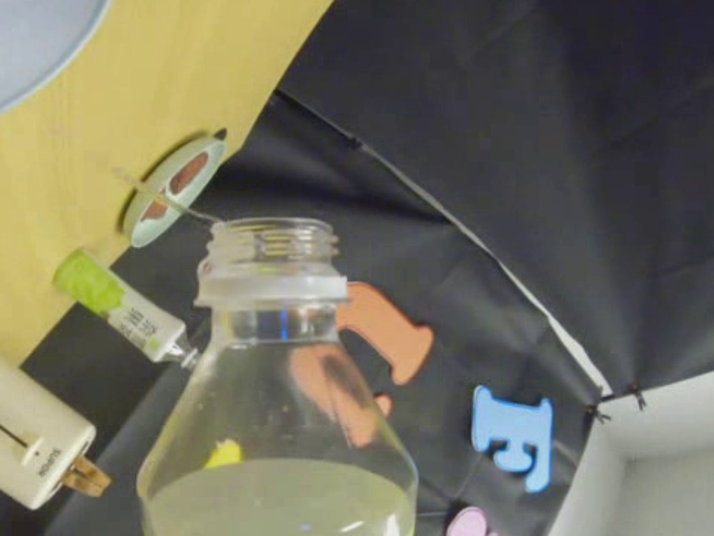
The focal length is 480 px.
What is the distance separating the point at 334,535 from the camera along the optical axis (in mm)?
77

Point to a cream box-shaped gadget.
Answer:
[11,428]

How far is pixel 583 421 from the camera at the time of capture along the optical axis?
1.368 meters

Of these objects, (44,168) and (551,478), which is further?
(551,478)

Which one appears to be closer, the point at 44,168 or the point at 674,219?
the point at 44,168

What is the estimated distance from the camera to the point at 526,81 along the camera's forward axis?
0.914 meters

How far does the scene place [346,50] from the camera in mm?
974

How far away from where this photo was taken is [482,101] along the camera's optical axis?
0.982 meters

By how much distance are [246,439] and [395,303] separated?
3.203 ft

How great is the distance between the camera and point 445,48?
0.915m

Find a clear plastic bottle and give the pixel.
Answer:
[279, 485]

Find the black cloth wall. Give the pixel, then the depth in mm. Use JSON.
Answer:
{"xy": [605, 126], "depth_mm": 919}

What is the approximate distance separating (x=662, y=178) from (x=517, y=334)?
63.3 cm

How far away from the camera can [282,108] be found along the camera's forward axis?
41.73 inches

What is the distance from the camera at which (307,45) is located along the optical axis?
0.985 m

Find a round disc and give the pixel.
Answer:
[174,187]

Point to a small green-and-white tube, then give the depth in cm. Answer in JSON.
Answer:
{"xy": [120, 303], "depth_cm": 51.3}

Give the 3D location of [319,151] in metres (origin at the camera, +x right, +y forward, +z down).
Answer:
(-0.076, 1.066, -0.305)

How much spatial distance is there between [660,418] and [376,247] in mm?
1660

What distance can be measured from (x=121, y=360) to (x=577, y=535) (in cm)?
184.0

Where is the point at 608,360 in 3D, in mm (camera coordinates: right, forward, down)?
(825, 1387, 287)

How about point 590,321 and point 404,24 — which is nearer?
point 404,24
